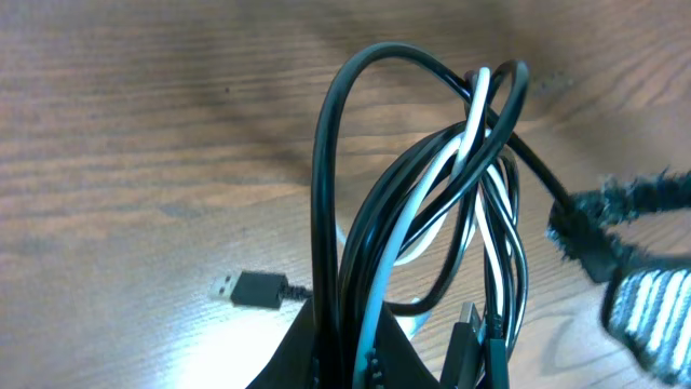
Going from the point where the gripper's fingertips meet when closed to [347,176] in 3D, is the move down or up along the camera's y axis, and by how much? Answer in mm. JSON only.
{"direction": "up", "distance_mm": 48}

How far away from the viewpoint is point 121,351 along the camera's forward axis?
220 mm

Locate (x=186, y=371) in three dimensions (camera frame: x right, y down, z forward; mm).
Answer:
(-108, 117, 231)

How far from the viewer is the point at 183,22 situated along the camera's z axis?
241 mm

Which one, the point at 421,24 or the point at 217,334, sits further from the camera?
the point at 421,24

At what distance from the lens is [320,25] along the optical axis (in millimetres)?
272

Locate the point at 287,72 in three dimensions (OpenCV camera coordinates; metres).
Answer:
(-0.045, -0.091, 0.262)

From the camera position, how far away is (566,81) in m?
0.351

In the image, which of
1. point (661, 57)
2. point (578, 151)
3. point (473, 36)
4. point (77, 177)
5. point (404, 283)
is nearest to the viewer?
point (77, 177)

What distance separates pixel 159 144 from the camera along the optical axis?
0.763 feet

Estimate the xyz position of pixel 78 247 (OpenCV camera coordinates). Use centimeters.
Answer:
(-16.8, 3.3, 21.5)

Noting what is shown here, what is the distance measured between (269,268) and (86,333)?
11.6 cm

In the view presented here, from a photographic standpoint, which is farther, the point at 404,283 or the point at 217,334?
the point at 404,283

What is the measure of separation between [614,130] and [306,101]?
33.3 centimetres

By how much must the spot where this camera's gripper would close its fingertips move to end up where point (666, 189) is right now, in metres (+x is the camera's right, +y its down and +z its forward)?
(0.099, -0.035, 0.012)

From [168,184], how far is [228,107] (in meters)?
0.066

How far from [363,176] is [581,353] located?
0.284m

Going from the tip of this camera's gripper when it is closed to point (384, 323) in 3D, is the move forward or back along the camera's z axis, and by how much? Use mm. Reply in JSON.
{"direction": "back", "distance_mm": 19}

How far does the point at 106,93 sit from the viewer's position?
0.736 ft

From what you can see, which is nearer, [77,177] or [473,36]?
[77,177]

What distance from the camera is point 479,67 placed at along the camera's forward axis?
318mm

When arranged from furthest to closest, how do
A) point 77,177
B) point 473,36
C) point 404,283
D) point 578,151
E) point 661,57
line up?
point 661,57
point 578,151
point 473,36
point 404,283
point 77,177

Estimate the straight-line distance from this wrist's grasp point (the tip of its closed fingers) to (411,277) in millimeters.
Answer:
201

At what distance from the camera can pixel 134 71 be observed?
0.755 ft

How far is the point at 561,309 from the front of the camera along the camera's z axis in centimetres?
33.6

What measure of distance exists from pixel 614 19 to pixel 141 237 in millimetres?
501
